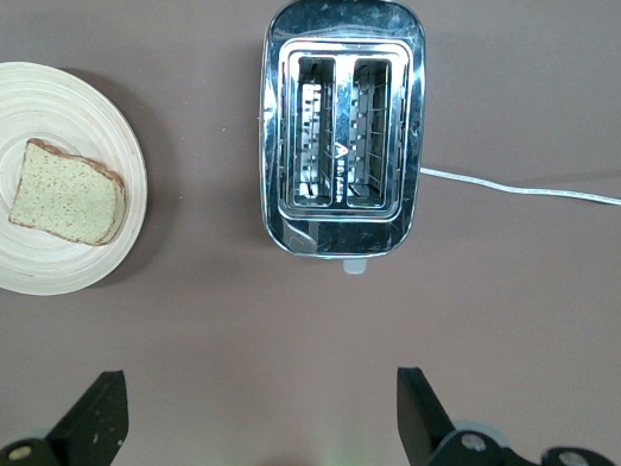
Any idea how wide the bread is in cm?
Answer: My estimate is 15cm.
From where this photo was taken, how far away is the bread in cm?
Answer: It's about 60cm away.
